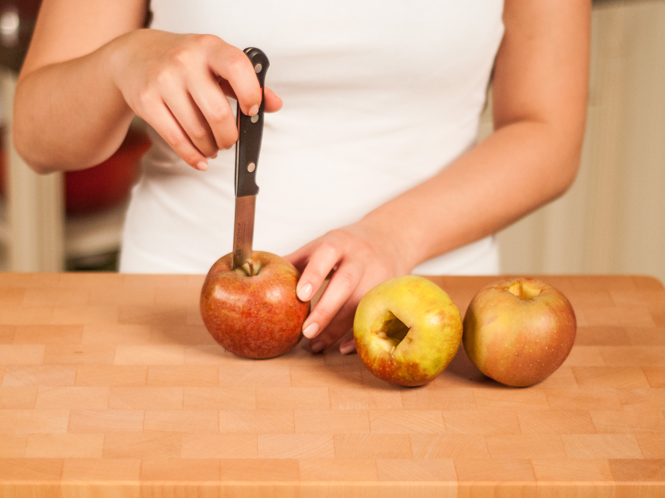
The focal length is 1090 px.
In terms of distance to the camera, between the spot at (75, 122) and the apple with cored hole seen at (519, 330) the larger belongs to the spot at (75, 122).
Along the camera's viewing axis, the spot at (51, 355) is 760 millimetres out.
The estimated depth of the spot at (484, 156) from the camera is 928 millimetres.
